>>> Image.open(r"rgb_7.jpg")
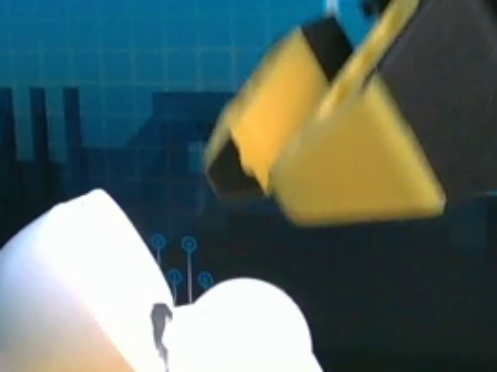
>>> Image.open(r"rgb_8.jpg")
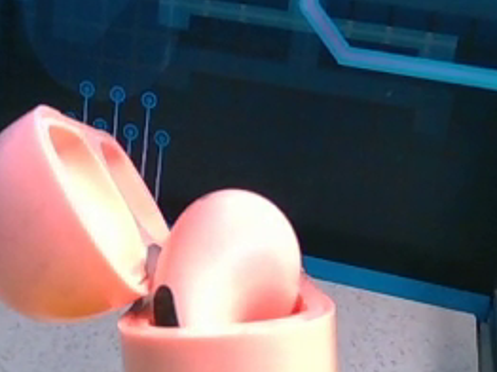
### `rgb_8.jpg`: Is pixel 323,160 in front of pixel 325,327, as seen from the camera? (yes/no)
no

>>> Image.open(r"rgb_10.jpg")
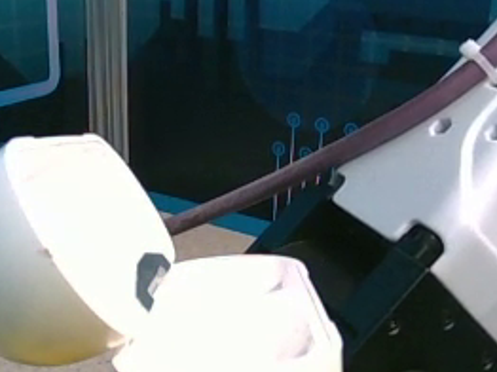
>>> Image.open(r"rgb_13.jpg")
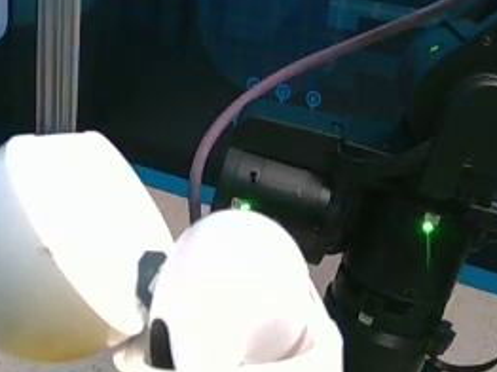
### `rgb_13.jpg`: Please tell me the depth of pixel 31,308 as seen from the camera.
7.6 cm

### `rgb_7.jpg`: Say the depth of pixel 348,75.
18.7 cm

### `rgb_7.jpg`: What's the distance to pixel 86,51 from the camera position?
79.7 cm

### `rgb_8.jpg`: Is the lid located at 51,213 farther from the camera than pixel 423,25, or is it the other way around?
pixel 423,25

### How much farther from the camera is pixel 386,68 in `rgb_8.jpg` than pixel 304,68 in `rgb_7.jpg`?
45.3 cm

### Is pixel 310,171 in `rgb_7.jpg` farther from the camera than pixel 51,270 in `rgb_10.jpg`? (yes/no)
yes

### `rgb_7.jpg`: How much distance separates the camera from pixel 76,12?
79.0 cm

